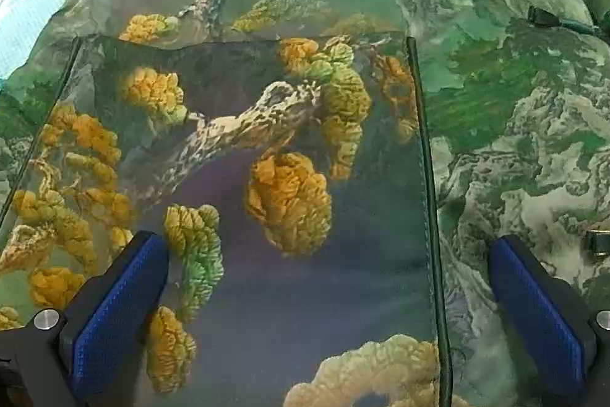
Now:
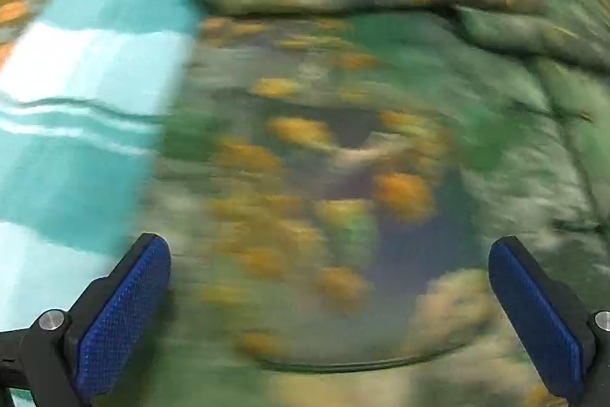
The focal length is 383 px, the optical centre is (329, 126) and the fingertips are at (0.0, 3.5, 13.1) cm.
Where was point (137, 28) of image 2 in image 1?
out of view
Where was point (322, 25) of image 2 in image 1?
out of view
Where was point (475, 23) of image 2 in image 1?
out of view
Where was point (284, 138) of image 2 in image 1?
[131, 102]
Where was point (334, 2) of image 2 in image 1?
out of view
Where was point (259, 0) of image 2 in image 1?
out of view
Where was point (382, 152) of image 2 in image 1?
[268, 120]
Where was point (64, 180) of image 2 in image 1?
out of view
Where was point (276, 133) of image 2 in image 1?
[122, 95]
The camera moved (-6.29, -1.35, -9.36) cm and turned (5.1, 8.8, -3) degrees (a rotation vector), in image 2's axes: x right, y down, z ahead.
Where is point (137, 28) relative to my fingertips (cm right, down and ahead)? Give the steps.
Same point in image 1: out of view, so can't triangulate
Depth ≈ 24.7 cm
Right of the camera ≈ -13.9 cm
Down from the camera ≈ -7.1 cm
From the fingertips = (right, down, depth) - fingertips = (-13.9, -7.1, 24.7) - (0.0, 3.5, 13.1) = (-13.9, -10.6, 11.6) cm
Between the fingers? no
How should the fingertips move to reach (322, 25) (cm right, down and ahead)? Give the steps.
Same point in image 1: out of view, so can't triangulate
Depth ≈ 26.4 cm
Right of the camera ≈ -0.5 cm
Down from the camera ≈ -7.2 cm
From the fingertips = (right, down, depth) - fingertips = (-0.5, -7.2, 26.4) - (0.0, 3.5, 13.1) = (-0.5, -10.7, 13.3) cm
Between the fingers? no
